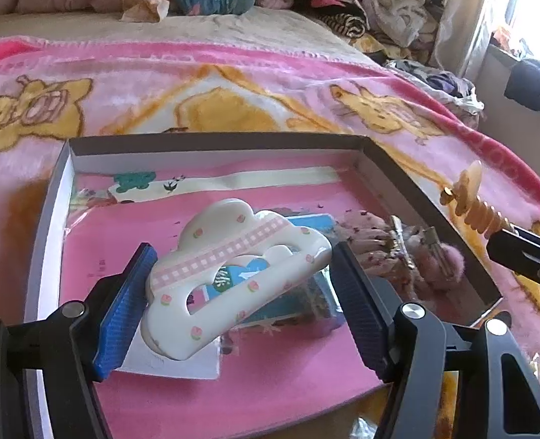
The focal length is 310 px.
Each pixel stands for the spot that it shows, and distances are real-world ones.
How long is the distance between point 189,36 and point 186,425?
2.559 ft

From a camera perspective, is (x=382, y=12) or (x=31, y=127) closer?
(x=31, y=127)

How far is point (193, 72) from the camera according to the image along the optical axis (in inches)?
16.82

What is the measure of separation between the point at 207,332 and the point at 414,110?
60.0 centimetres

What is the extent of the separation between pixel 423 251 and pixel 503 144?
65.15 inches

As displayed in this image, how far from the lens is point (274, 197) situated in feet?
0.89

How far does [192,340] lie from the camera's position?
8.3 centimetres

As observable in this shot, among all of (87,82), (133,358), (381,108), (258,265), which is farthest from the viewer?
(381,108)

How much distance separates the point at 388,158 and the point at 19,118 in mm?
425

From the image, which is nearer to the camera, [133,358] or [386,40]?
[133,358]

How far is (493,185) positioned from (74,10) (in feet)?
4.28

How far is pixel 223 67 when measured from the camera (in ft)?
1.49

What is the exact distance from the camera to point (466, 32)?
1273 millimetres

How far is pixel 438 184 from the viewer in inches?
14.06

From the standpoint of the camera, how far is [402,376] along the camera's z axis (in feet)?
0.20

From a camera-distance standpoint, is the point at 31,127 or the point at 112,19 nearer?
the point at 31,127

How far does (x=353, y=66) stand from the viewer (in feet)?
2.14

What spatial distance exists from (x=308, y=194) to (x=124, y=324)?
0.738 feet

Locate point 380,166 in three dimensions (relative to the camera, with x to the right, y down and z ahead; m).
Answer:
(0.117, -0.052, 0.309)

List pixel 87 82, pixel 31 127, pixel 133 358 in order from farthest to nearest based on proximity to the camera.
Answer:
pixel 87 82 > pixel 31 127 > pixel 133 358

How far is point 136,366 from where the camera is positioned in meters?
0.14

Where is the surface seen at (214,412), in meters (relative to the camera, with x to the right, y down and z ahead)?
(-0.026, 0.103, 0.139)

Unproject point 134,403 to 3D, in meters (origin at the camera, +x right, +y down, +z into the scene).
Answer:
(-0.066, 0.099, 0.130)
